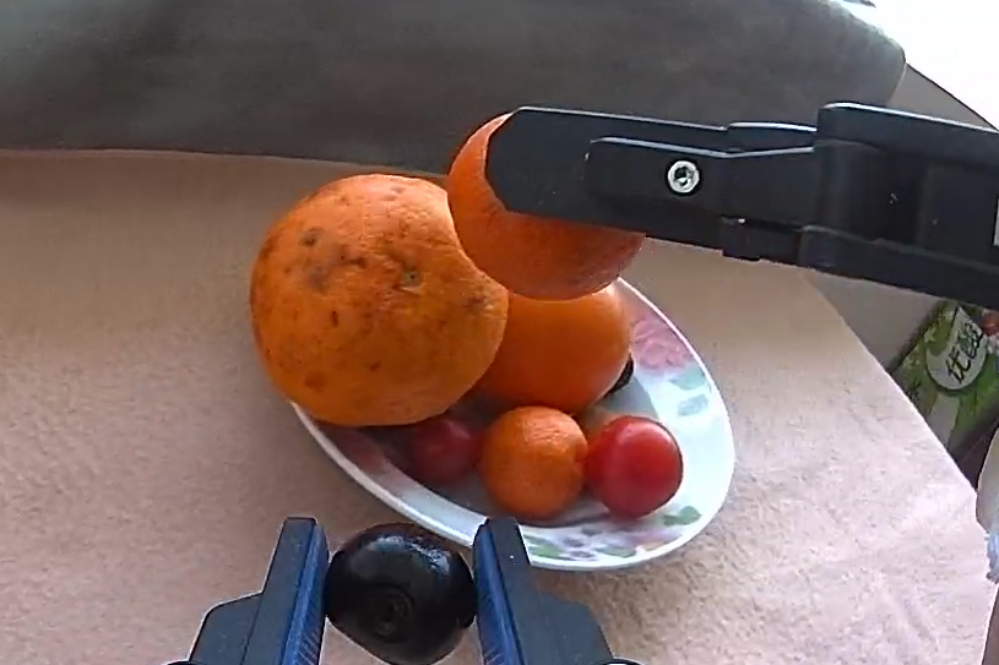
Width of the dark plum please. 0.9 inches
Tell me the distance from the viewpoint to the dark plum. 4.3 inches
